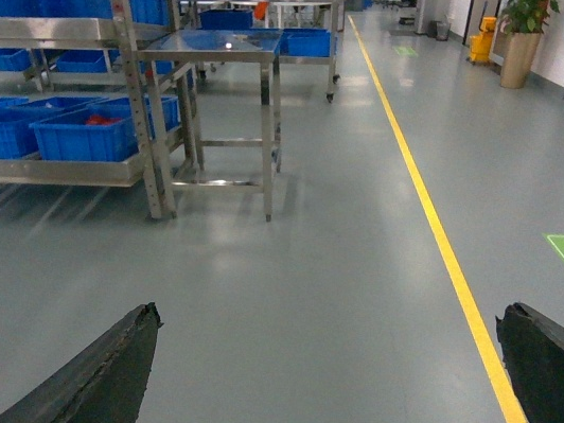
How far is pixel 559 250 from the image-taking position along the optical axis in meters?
1.850

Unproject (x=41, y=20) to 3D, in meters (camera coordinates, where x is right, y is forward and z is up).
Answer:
(-0.838, 1.507, 0.667)

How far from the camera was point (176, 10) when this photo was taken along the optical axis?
216.6 cm

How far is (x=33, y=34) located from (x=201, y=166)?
47.26 inches

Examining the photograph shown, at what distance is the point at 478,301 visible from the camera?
156.2cm

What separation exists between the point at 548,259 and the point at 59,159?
211.6 cm

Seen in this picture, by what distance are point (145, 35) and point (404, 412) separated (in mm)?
1714

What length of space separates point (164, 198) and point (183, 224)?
0.160 metres

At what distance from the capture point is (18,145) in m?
1.833

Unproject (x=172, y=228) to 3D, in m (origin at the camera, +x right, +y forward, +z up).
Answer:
(-0.517, 2.019, -0.081)

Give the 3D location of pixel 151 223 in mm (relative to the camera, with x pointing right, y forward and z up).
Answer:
(-630, 2060, -57)

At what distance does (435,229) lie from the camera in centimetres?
200.3

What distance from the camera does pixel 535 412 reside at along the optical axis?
8.7cm

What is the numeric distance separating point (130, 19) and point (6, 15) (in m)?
0.570

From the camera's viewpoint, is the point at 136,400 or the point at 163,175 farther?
the point at 163,175

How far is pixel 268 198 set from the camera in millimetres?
1999

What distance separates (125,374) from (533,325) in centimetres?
8.5

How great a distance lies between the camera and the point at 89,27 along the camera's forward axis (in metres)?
1.501

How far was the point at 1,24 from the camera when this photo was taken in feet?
5.005

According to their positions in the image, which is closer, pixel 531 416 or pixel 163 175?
pixel 531 416
